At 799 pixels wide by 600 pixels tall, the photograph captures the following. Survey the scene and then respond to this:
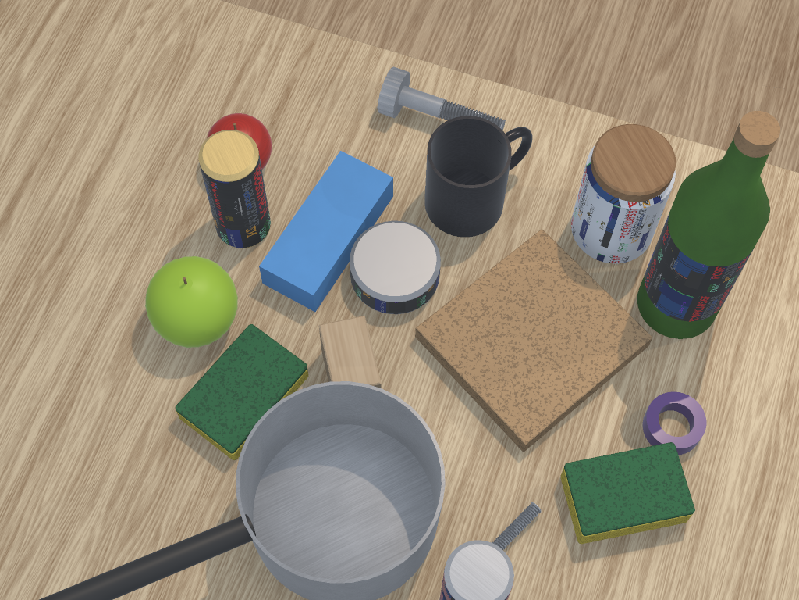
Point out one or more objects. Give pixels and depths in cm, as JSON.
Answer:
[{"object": "block", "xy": [326, 230], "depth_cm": 121.2}]

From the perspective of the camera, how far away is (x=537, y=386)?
1162 millimetres

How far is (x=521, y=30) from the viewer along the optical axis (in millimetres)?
2122

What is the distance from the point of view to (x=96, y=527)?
112.7 centimetres

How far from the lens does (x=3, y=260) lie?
123.8 cm

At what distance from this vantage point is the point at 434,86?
132.6 cm

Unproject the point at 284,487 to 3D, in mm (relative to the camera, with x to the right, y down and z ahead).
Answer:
(-101, 165, 1140)

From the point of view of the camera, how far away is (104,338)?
1.20 m

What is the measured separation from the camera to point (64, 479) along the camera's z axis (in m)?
1.15

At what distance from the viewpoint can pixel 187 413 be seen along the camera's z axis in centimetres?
114.5

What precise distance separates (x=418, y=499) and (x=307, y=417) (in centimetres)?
12.2

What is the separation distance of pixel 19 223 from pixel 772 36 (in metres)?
1.35

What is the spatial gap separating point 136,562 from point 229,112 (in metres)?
0.50

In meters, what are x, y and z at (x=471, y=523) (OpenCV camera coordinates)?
(0.063, 0.195, 1.132)

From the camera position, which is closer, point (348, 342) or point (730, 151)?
point (730, 151)

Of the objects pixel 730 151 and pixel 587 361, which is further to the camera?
pixel 587 361

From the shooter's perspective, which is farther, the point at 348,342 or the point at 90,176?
the point at 90,176

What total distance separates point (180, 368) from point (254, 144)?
0.22 meters
